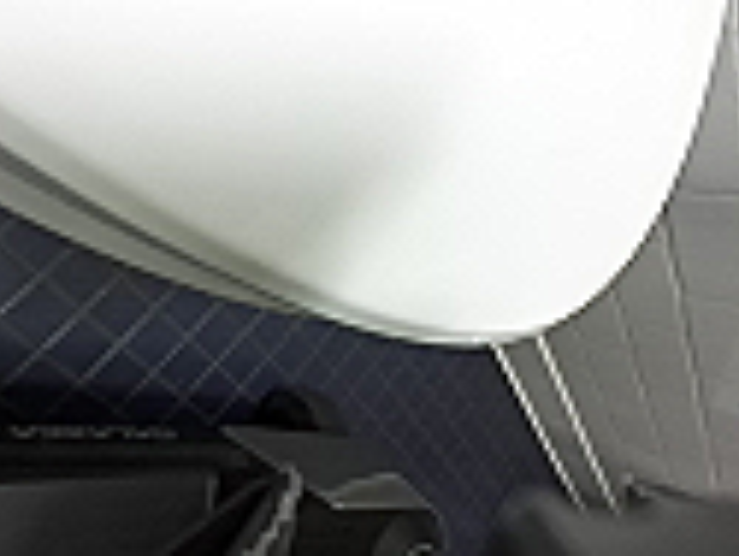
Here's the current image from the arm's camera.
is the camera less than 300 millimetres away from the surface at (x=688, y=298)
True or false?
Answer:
False
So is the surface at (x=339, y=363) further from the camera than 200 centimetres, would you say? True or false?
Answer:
False
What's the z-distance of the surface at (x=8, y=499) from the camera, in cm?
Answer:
30.5 centimetres.
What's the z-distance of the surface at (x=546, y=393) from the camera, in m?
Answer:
1.064 metres.
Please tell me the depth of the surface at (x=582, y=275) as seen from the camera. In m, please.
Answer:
0.232 metres or so.
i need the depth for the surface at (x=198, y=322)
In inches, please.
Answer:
Around 24.2 inches.
